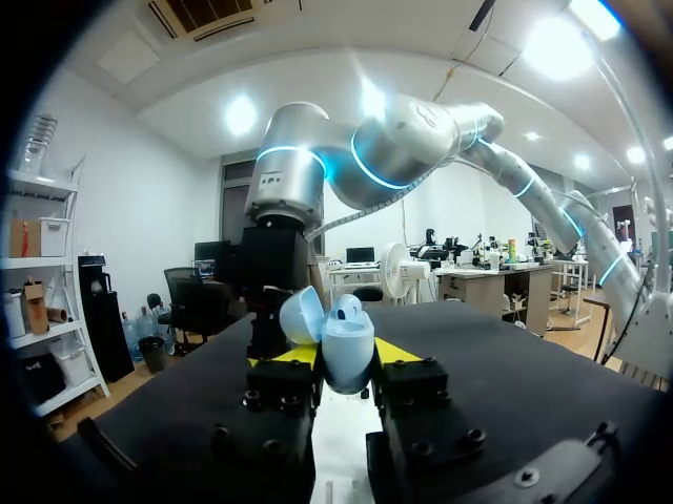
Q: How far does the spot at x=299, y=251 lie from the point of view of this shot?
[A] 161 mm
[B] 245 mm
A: B
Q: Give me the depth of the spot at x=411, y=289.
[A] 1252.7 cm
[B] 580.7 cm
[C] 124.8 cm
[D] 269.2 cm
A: C
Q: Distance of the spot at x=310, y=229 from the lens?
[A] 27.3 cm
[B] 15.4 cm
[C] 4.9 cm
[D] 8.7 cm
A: A
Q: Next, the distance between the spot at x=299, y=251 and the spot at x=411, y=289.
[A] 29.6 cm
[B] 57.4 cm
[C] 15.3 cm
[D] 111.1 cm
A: D
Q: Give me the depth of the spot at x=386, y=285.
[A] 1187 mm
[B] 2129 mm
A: A
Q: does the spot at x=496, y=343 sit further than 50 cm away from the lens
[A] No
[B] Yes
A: A
